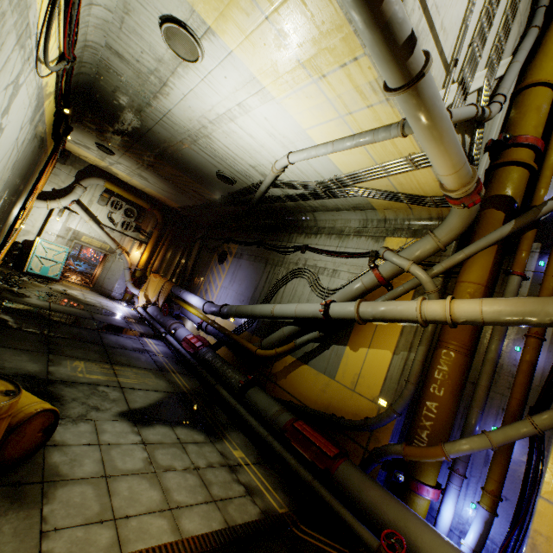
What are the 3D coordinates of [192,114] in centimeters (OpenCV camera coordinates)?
(-226, -434, 740)

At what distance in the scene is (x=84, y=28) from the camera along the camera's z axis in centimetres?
558

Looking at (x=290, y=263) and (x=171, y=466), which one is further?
(x=290, y=263)

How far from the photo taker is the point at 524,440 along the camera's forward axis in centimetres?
518

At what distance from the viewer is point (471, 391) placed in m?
5.98

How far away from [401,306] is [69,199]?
18.1m

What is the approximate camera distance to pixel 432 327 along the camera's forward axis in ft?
20.8

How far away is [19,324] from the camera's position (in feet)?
26.5

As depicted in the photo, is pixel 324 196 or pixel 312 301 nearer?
pixel 324 196

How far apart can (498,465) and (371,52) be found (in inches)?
277

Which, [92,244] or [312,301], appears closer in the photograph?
[312,301]

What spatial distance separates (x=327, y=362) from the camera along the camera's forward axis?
26.9ft

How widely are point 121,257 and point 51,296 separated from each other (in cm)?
621

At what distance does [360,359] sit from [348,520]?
139 inches

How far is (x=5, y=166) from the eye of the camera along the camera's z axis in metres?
5.40

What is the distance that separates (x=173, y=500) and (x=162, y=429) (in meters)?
1.86

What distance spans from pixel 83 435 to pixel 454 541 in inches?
282

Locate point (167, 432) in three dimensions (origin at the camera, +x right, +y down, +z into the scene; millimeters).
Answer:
(-2261, 3226, 5719)

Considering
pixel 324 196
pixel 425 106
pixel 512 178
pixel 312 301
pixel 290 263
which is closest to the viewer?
pixel 425 106

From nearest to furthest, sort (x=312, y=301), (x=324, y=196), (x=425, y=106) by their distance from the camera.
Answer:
1. (x=425, y=106)
2. (x=324, y=196)
3. (x=312, y=301)

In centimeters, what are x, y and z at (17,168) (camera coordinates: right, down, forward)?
(-609, -255, 651)

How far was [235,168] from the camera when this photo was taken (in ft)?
31.4

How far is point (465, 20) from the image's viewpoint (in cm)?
517
